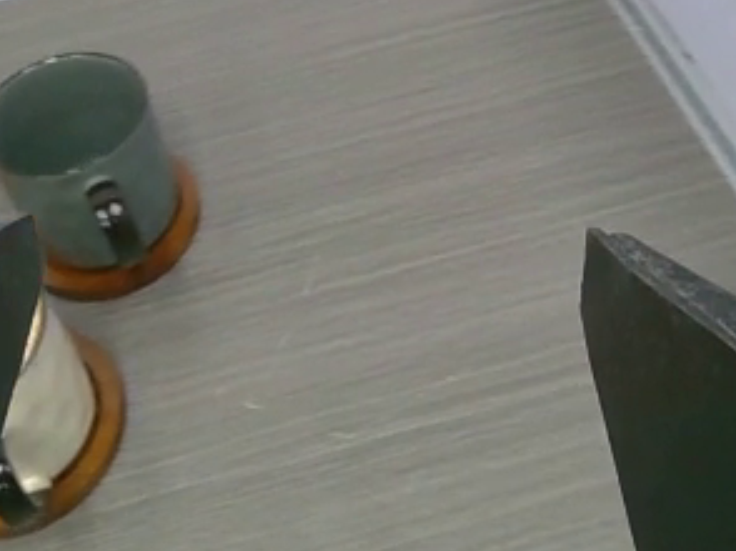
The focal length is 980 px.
Prompt: Panning which way, right or left, would be sensible if you want the green mug centred in the shot?
Response: left

Prompt: A crop window starts centred on the image; to move it farther from the green mug, should it slide left or right?
Response: right

